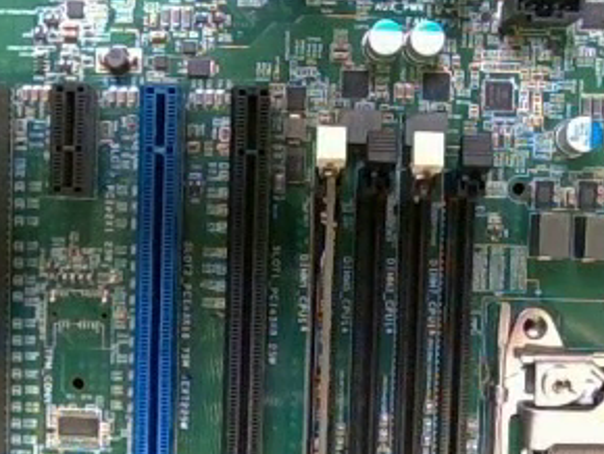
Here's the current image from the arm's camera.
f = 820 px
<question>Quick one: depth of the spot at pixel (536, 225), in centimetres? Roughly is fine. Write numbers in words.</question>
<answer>Nineteen centimetres.</answer>
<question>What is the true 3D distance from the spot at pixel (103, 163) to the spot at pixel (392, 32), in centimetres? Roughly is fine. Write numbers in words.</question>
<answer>Seven centimetres.</answer>
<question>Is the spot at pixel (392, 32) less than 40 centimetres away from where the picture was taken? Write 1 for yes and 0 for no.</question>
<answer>1</answer>
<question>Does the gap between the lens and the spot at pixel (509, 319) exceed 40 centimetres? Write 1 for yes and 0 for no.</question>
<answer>0</answer>
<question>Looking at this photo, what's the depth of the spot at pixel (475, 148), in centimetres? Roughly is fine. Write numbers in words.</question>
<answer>Eighteen centimetres.</answer>
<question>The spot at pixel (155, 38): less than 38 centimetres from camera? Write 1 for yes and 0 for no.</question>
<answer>1</answer>
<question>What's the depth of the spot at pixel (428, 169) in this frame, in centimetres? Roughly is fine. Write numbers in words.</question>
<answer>Eighteen centimetres.</answer>
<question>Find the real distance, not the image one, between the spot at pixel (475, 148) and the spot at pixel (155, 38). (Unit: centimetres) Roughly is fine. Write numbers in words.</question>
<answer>Eight centimetres.</answer>
